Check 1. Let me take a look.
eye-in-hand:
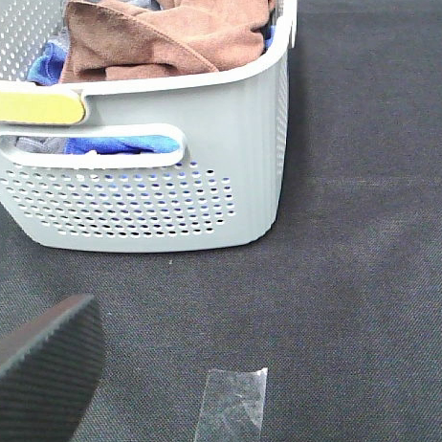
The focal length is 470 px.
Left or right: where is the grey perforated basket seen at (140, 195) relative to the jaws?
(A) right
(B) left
B

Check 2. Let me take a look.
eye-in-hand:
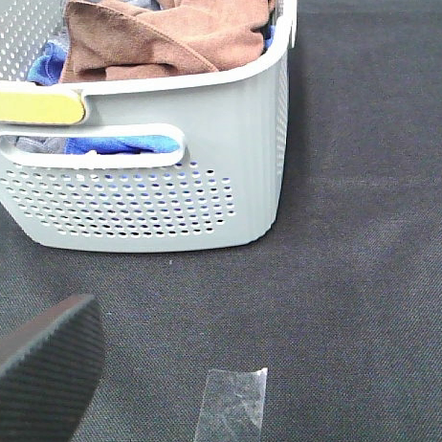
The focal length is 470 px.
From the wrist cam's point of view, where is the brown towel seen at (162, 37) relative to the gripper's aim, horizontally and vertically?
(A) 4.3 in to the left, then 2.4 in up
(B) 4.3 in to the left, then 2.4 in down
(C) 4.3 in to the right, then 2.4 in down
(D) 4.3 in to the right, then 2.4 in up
A

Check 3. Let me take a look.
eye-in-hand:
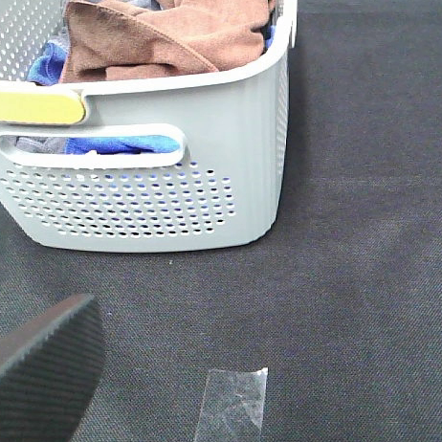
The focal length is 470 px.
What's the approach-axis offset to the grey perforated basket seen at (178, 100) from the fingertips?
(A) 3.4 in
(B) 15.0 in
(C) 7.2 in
C

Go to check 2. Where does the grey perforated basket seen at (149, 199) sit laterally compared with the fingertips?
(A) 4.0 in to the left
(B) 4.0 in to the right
A

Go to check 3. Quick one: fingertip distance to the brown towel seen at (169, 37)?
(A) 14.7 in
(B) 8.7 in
A

